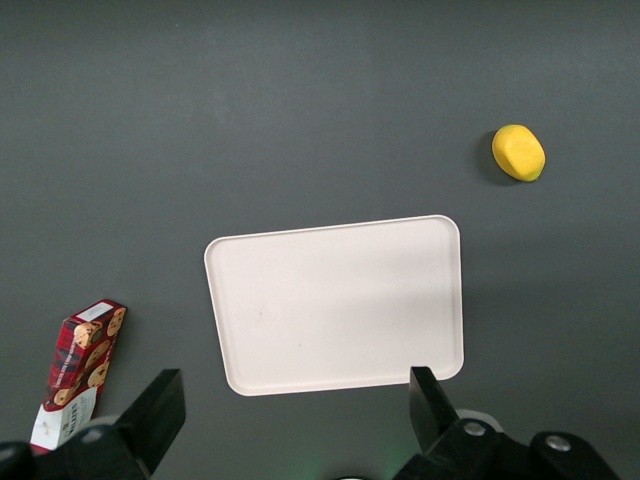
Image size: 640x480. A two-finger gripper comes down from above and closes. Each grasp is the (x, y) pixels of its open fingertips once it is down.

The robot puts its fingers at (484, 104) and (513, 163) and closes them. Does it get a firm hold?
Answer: No

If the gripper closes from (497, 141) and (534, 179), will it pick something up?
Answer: No

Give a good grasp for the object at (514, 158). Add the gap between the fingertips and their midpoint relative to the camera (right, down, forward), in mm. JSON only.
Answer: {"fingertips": [[487, 173], [541, 140]], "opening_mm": 82, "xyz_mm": [262, -121, 529]}

